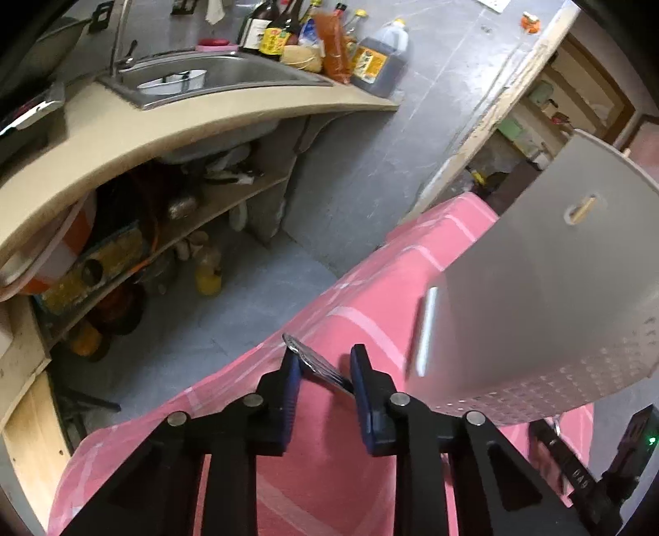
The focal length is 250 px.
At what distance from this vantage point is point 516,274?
100mm

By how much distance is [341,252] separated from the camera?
3.394 feet

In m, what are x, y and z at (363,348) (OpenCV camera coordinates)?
(0.018, 0.028, 0.116)

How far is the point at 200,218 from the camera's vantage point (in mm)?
572

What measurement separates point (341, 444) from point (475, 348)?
0.081 m

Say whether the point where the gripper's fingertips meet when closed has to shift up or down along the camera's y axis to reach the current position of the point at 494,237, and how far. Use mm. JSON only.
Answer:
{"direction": "up", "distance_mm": 66}

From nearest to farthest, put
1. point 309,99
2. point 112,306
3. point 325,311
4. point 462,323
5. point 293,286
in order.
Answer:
point 462,323
point 325,311
point 309,99
point 112,306
point 293,286

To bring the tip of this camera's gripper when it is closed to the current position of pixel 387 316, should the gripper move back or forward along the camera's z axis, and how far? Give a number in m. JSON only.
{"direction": "forward", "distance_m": 0.032}

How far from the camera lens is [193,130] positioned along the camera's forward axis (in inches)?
7.36

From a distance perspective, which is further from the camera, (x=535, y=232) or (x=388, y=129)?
(x=388, y=129)

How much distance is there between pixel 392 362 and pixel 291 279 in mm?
906

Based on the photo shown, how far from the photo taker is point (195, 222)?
560mm

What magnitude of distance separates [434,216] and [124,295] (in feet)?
2.591

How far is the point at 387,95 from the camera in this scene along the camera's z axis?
1.757 feet

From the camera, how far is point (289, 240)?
113.2cm

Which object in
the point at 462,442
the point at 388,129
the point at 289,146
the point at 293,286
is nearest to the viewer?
the point at 462,442

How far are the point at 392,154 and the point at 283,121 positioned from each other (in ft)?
1.114

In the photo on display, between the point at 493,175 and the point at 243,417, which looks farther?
the point at 493,175

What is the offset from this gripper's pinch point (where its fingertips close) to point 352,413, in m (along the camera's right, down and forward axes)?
(0.014, 0.029, -0.013)

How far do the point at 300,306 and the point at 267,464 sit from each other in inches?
35.04

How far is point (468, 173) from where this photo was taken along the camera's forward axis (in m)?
1.333

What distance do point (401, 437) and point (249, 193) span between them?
72.9 centimetres

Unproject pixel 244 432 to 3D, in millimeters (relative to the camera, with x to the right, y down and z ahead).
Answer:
(-24, 43, 63)

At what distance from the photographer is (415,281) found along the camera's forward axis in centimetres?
19.0

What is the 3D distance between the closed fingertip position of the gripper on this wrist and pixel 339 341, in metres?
0.014

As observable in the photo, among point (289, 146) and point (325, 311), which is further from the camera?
point (289, 146)

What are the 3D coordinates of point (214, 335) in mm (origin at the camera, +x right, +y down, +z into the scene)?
(-379, 163, 797)
